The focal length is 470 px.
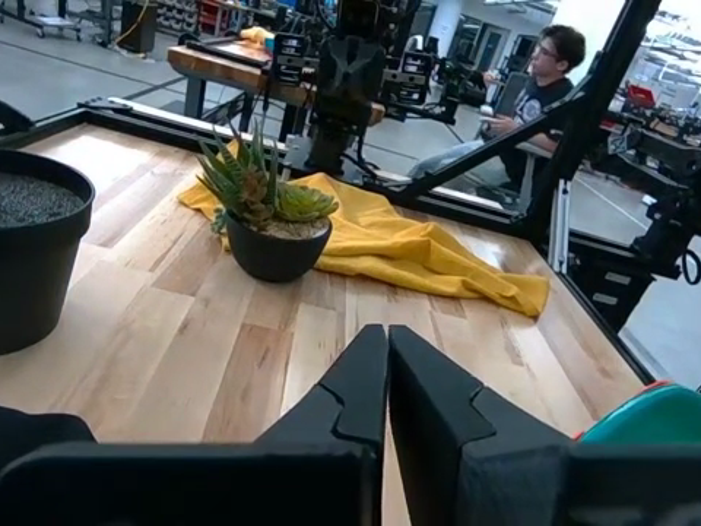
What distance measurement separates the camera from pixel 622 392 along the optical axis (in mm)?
459

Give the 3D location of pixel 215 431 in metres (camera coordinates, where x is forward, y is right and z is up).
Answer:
(0.289, -0.083, -0.104)

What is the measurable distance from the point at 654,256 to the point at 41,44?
5.738m

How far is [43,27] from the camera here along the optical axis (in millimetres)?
5090

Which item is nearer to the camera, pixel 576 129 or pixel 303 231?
pixel 303 231

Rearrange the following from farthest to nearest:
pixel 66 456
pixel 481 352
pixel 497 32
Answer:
pixel 497 32 > pixel 481 352 > pixel 66 456

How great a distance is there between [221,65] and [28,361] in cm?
160.2

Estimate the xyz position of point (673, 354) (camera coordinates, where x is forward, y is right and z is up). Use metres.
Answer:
(2.670, 1.847, -0.521)

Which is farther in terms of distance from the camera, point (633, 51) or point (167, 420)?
point (633, 51)

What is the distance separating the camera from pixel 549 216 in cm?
77.5

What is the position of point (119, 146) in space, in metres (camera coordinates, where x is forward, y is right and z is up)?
(0.664, -0.326, 0.164)

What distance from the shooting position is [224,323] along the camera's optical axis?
384mm

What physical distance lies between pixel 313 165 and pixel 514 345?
0.427m

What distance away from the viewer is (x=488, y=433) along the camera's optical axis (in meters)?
0.060

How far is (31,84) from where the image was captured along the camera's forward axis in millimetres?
3506

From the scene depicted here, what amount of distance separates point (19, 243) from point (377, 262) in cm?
34.8

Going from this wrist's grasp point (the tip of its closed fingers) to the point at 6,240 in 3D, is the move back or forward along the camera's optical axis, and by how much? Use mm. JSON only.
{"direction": "forward", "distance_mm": 135}

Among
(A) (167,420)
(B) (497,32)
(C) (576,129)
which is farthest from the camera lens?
(B) (497,32)

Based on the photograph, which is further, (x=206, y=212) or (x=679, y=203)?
(x=679, y=203)

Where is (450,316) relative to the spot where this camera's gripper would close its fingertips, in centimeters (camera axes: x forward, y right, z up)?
(38.8, 9.5, -3.6)

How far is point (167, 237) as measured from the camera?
18.83 inches

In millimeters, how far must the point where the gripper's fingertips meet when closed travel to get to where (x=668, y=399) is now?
261

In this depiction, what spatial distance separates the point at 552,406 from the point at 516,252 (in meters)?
0.366

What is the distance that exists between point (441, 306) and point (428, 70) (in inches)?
10.50

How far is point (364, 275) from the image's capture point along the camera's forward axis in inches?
20.61

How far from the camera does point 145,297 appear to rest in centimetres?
38.4

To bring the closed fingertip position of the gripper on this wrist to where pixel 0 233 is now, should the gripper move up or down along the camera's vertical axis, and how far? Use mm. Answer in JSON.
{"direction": "up", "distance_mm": 35}
